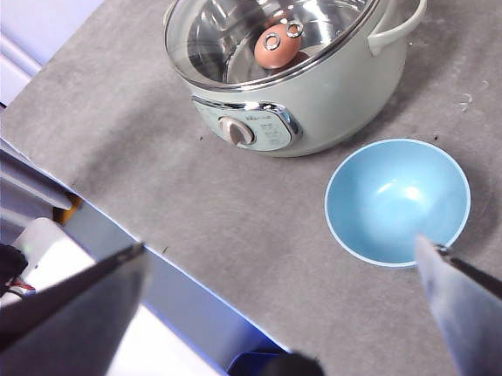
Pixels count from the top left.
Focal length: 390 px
How wide is the blue bowl, for grasping purposes? Give it in mm. Answer: The blue bowl: about 120 mm.
Quick check: width of the reddish-brown oval egg? Give it in mm. Answer: About 43 mm across.
What depth does the camera see the blue bowl at? Give it in mm. Answer: The depth is 385 mm.
How far away from the viewer does the reddish-brown oval egg sit? Give it in mm. Answer: About 447 mm from the camera.
